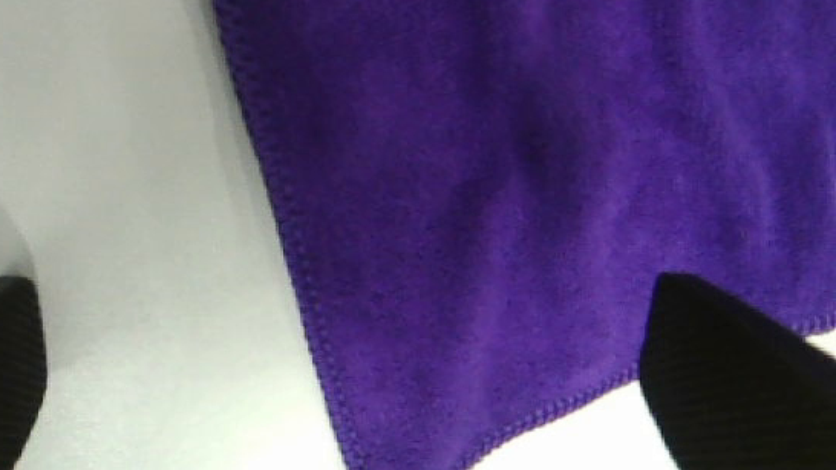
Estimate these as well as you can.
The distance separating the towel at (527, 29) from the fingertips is 6 cm.
